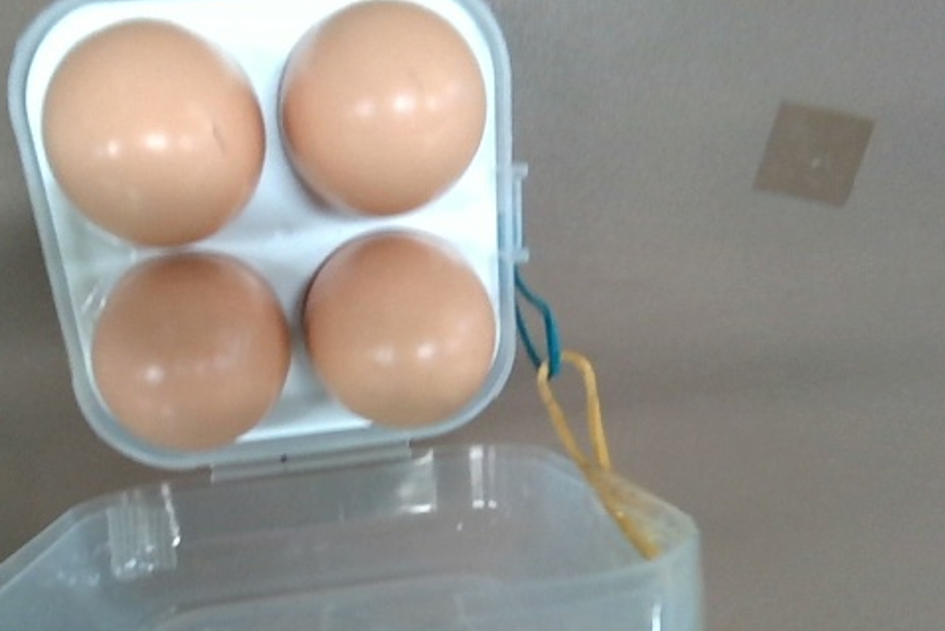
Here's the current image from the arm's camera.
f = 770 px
1. Am I right that the egg seen at <153, 129> is wider than 0.08 m? True or false?
false
